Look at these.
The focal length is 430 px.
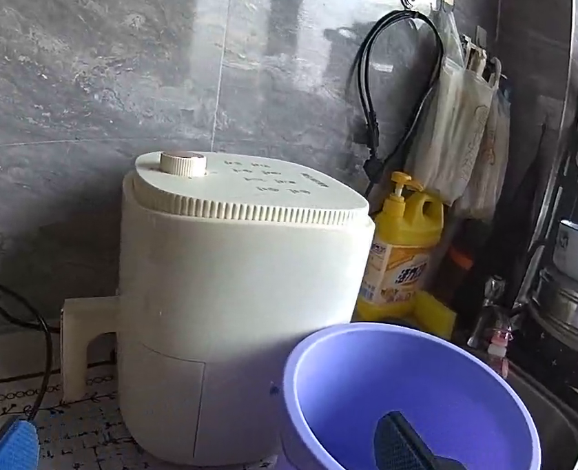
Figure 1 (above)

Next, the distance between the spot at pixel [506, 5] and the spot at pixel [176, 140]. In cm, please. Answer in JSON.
{"answer_cm": 75.9}
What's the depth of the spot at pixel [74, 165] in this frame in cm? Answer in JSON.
{"answer_cm": 39.8}
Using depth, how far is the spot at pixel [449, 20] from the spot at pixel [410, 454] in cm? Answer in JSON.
{"answer_cm": 72.1}
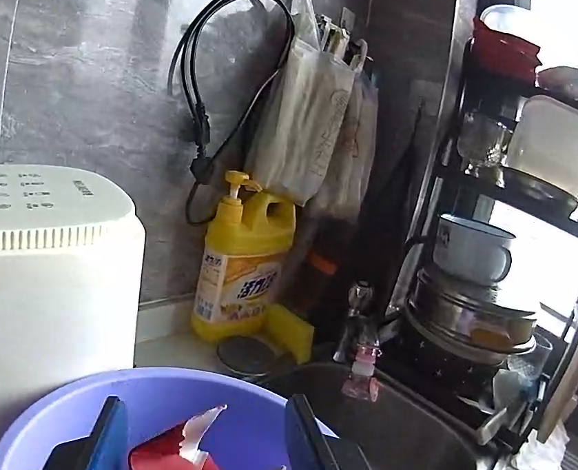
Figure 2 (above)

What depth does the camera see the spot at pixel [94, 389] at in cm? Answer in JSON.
{"answer_cm": 21.4}
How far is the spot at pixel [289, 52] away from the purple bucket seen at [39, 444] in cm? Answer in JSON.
{"answer_cm": 55.0}
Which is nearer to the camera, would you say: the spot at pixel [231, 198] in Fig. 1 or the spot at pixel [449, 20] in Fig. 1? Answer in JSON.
{"answer": "spot at pixel [231, 198] in Fig. 1"}
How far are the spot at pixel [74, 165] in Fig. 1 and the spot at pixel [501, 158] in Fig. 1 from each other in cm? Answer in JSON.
{"answer_cm": 68.7}
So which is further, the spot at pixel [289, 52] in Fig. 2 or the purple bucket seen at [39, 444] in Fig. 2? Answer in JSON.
{"answer": "spot at pixel [289, 52] in Fig. 2"}
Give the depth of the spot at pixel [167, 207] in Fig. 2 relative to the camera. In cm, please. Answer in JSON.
{"answer_cm": 53.6}
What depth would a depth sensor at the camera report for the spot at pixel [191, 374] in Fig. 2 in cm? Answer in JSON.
{"answer_cm": 25.3}
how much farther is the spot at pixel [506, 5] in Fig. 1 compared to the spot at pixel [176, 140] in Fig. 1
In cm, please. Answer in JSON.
{"answer_cm": 25.5}
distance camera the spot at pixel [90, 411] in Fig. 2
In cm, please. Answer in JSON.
{"answer_cm": 21.2}
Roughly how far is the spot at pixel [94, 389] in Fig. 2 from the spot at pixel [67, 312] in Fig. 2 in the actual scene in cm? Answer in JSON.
{"answer_cm": 5.0}
